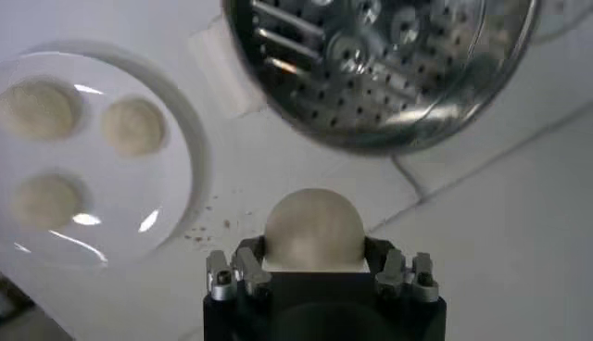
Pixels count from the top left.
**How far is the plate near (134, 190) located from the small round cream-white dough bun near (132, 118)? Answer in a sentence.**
The Euclidean distance from the plate near (134, 190) to the small round cream-white dough bun near (132, 118) measures 4.9 in.

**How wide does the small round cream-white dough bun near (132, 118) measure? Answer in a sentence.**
The span of the small round cream-white dough bun near (132, 118) from edge to edge is 3.2 in.

